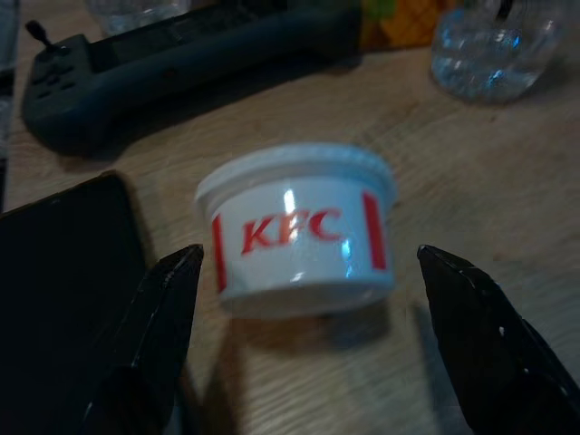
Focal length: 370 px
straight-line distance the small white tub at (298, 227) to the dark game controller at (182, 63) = 0.146 m.
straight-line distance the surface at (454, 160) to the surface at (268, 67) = 0.134 m.
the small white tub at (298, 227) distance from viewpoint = 0.098 m.
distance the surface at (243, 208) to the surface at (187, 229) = 0.073 m.
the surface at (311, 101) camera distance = 0.220 m.
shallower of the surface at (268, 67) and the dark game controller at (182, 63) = The dark game controller at (182, 63).
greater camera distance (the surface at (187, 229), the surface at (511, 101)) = The surface at (511, 101).
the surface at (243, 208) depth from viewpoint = 0.103 m.
